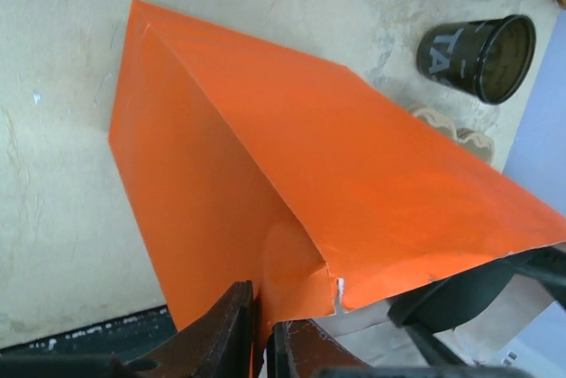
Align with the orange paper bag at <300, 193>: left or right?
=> Right, judging by the image.
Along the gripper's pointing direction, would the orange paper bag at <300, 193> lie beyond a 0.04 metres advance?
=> no
